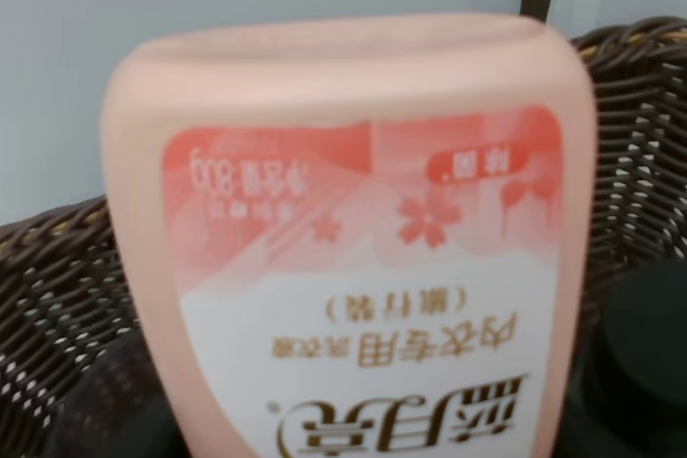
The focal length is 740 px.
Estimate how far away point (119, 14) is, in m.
0.29
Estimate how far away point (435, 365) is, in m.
0.08
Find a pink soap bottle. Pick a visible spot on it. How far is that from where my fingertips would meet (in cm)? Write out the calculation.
Where the fingertips would meet: at (354, 415), depth ~ 12.4 cm
Pink soap bottle: at (353, 267), depth ~ 7.4 cm
Ahead = object depth - fingertip depth = 7.4 - 12.4 = -5.0 cm
Right of the fingertips ~ -0.2 cm
Down from the fingertips ~ -2.7 cm
Total distance = sqrt(ahead**2 + right**2 + down**2) = sqrt((-5.0)**2 + (-0.2)**2 + (-2.7)**2) = 5.7 cm
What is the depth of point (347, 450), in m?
0.09
